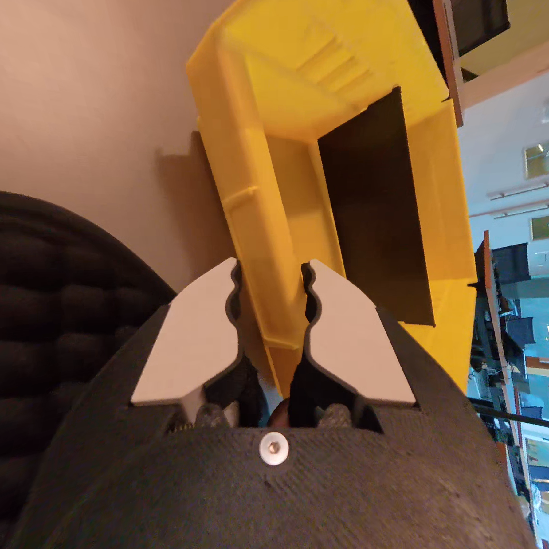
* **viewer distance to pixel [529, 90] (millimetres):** 3075
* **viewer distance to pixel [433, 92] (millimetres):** 226
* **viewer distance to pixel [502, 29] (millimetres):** 1559
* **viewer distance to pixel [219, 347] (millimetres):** 76
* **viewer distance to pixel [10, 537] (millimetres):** 68
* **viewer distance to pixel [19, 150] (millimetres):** 93
